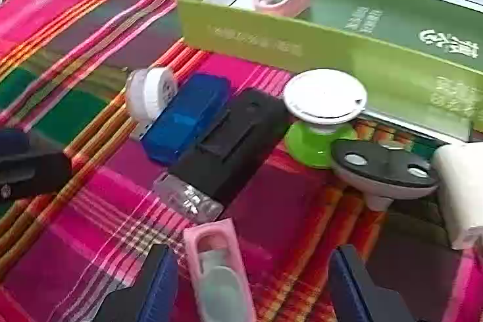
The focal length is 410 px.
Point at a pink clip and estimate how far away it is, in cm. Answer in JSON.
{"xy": [221, 292], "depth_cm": 12.4}
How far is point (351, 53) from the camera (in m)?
0.190
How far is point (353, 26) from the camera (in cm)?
24.5
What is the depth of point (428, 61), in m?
0.170
